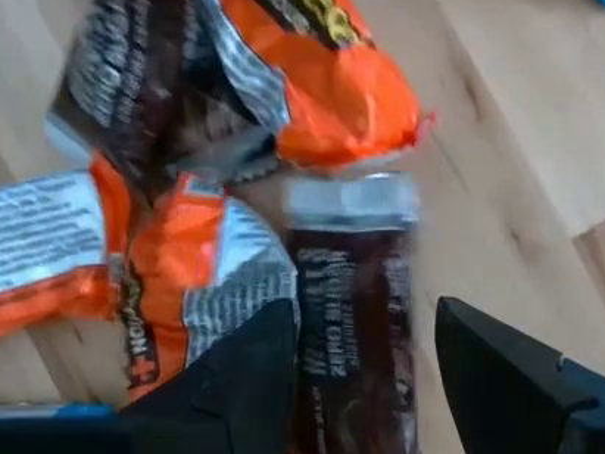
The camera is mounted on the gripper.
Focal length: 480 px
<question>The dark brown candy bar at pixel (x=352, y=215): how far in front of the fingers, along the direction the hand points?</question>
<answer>About 0.3in, forward only.</answer>
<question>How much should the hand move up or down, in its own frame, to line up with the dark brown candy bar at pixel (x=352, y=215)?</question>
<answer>The gripper should go 0.9in up.</answer>
